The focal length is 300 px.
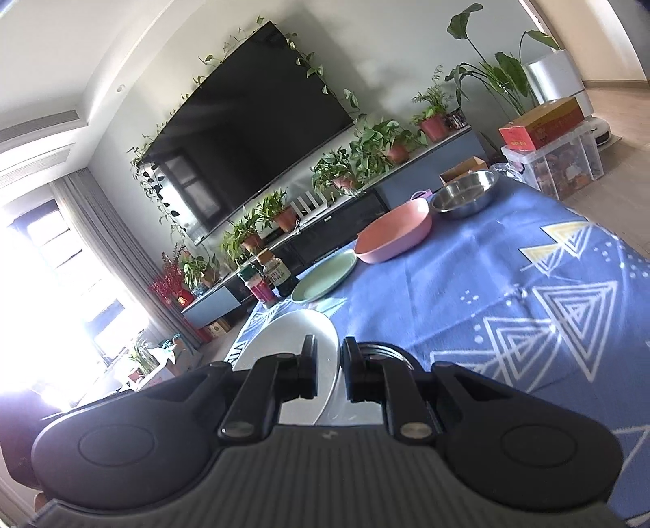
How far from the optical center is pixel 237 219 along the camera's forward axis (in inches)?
77.61

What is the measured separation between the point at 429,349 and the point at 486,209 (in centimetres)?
21.6

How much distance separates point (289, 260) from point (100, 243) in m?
1.64

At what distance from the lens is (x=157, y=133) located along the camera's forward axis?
1.74 m

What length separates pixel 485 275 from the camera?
24.0cm

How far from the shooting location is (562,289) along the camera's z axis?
0.16 metres

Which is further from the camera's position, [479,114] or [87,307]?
[87,307]

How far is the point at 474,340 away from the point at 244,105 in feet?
5.89

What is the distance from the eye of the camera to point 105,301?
1.99 meters

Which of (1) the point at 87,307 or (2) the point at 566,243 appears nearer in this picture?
(2) the point at 566,243

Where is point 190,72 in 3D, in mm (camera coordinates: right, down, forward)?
(-880, -1273, 1496)

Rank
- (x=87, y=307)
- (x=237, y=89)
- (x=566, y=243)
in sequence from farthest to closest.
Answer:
(x=87, y=307) → (x=237, y=89) → (x=566, y=243)

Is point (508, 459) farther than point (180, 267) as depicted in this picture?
No

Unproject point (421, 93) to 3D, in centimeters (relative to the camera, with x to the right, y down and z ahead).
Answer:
(51.5, -97.0, 139.9)

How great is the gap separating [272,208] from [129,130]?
1.39m

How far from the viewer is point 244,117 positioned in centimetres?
158.7

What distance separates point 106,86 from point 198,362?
84.25 inches

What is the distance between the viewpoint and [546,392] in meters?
0.12

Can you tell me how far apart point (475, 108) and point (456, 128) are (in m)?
0.21

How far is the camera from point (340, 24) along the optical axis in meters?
1.29

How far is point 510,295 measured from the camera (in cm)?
19.7

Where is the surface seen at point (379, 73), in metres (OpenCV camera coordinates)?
(0.288, -1.089, 1.406)

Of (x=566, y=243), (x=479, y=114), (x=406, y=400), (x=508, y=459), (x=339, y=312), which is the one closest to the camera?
(x=508, y=459)
